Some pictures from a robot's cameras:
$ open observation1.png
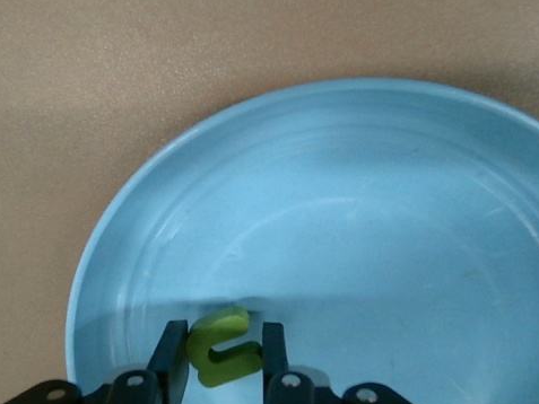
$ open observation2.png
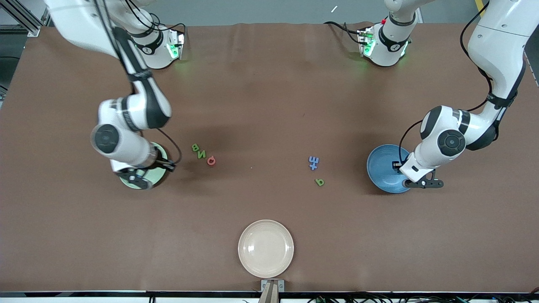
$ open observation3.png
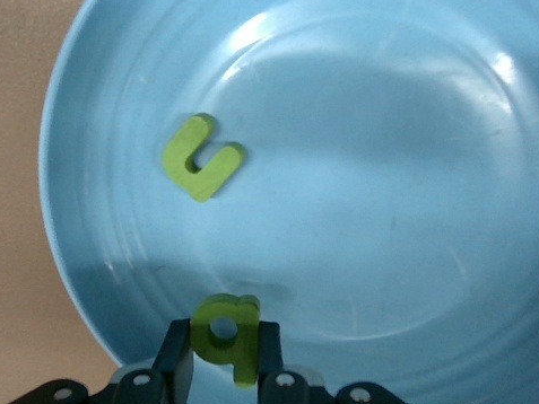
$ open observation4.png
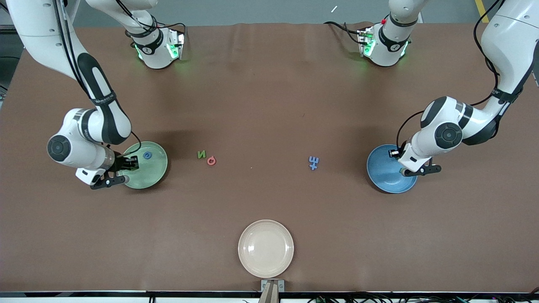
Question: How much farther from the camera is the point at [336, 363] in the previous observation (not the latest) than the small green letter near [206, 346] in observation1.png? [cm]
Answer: 2.3 cm

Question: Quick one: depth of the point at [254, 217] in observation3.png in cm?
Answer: ~16.0 cm

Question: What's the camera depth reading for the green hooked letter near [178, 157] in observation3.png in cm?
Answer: ~14.7 cm

